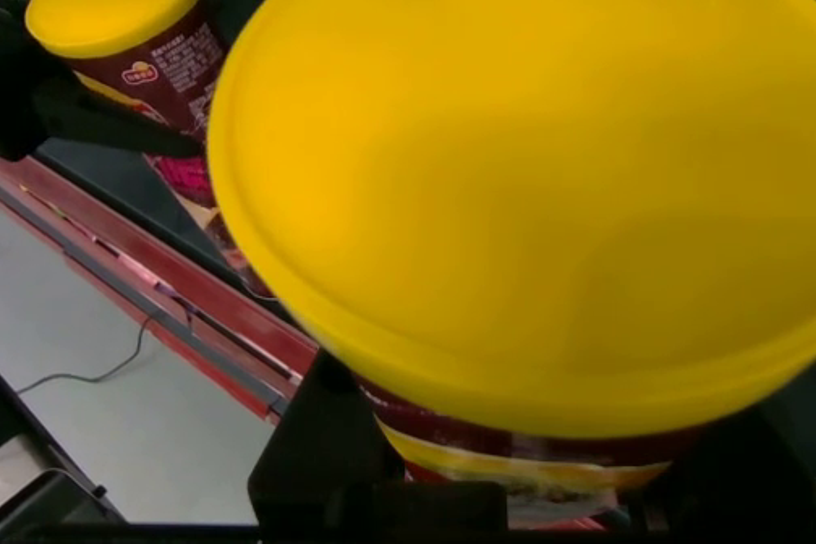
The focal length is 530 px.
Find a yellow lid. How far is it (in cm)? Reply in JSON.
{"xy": [112, 2], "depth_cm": 21.3}
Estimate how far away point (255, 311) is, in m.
0.375
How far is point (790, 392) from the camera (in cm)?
29.3
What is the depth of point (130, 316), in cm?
147.1
